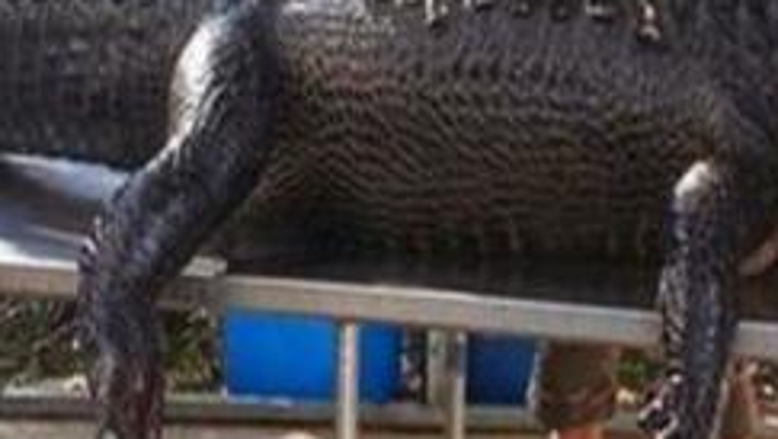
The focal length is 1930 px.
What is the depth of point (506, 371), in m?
4.31
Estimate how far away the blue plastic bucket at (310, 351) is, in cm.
426.6
